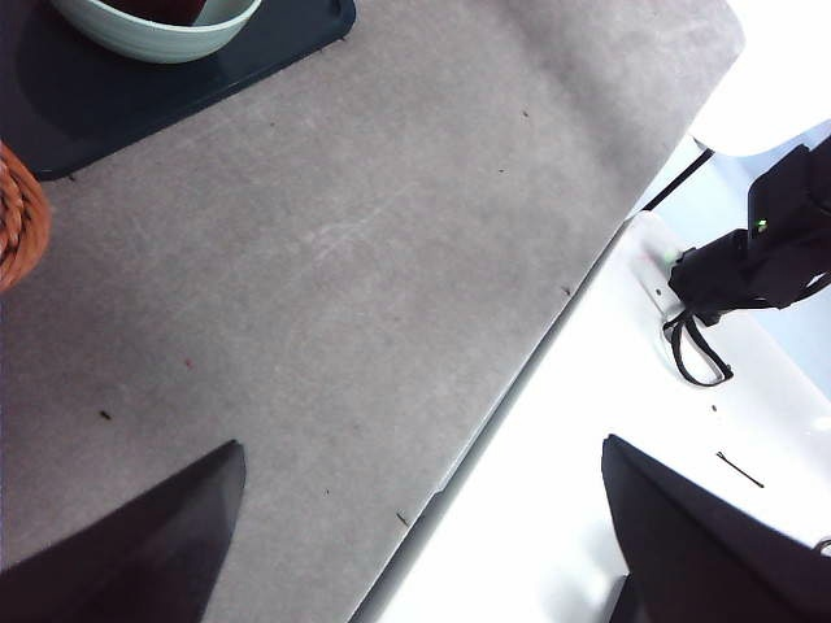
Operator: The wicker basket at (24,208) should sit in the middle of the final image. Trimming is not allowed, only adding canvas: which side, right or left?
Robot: Left
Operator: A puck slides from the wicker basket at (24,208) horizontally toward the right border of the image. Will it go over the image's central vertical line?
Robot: Yes
